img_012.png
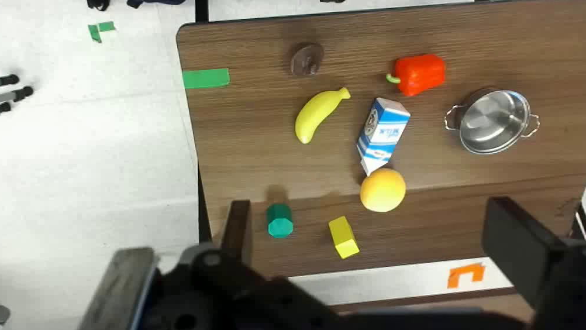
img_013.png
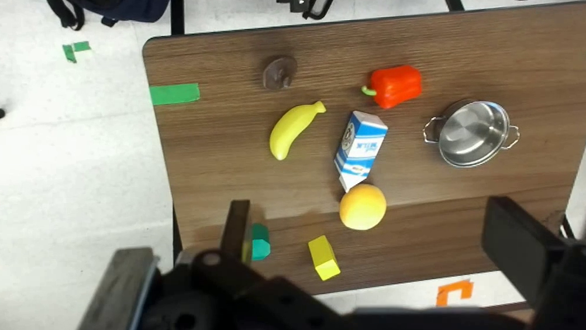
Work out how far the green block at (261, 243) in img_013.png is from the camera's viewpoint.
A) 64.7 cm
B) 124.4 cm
A)

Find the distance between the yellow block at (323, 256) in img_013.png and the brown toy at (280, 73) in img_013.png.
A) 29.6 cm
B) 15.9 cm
A)

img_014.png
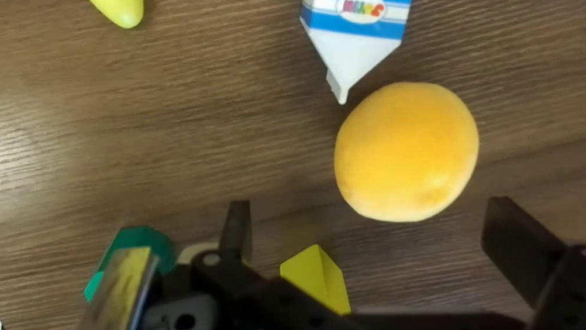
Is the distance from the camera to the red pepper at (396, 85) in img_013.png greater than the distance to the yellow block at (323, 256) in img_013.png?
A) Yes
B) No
B)

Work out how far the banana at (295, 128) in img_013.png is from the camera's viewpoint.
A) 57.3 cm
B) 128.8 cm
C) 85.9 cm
A)

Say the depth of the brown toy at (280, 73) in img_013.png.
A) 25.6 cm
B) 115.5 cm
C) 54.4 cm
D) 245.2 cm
C)

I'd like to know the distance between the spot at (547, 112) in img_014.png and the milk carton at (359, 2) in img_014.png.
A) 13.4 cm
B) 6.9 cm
A)

